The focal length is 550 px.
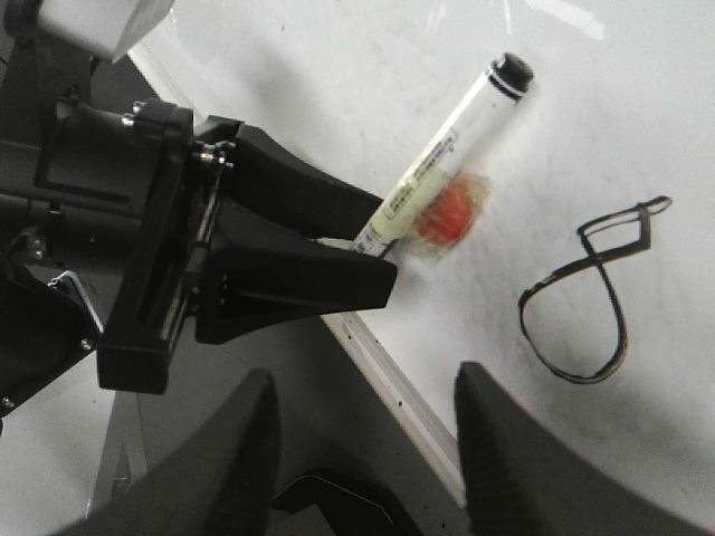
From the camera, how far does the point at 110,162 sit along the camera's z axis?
0.184m

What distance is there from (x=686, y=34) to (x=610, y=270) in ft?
0.243

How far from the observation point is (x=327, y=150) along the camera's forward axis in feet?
0.941

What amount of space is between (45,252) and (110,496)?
34.8 centimetres

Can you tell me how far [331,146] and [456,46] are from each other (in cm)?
9.0

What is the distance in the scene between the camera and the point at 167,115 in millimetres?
190

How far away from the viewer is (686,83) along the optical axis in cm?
15.9

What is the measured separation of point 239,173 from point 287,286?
6.4 centimetres

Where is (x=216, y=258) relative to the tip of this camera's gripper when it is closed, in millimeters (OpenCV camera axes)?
(-51, -31, 72)

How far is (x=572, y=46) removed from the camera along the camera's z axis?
182mm

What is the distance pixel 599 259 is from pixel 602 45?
69mm

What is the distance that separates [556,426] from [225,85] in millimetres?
284

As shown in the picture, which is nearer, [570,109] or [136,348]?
[136,348]

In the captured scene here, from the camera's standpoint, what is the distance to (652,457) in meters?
0.183

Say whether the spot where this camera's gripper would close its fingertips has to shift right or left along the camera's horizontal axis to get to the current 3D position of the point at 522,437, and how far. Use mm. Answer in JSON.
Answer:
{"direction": "right", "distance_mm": 23}

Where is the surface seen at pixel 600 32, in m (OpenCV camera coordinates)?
(0.076, -0.071, 0.175)

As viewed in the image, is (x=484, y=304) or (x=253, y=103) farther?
(x=253, y=103)

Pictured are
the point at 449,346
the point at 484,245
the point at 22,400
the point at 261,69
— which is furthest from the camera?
the point at 22,400

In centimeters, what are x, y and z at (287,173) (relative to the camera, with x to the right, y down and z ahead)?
(-3.2, -3.6, 23.9)

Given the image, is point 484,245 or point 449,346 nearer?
point 484,245

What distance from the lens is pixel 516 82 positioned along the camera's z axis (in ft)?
0.623

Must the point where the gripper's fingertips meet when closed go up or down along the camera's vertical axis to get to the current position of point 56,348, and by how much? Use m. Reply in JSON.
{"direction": "down", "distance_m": 0.037}

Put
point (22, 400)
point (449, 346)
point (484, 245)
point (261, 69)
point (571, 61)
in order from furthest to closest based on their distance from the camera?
point (22, 400) > point (261, 69) > point (449, 346) > point (484, 245) > point (571, 61)

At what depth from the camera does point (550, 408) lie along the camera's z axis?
0.209 metres

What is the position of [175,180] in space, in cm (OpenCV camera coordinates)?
(-6.2, -2.6, 18.4)

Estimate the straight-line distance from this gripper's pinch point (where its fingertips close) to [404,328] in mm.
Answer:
147

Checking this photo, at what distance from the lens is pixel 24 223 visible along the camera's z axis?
0.188 meters
